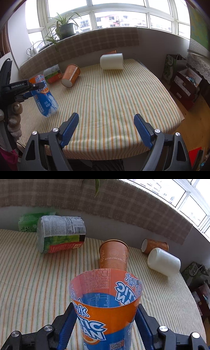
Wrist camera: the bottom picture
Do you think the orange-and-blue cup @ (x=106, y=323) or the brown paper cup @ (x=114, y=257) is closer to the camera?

The orange-and-blue cup is closer.

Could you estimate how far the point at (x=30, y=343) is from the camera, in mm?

That's 58 millimetres.

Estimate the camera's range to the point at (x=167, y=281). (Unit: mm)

I'd say 355 millimetres.

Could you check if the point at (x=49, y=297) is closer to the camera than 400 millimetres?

Yes.

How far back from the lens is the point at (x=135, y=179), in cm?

Approximately 91.2 centimetres.

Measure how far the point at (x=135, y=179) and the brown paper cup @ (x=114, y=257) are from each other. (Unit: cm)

Around 110.7 centimetres.

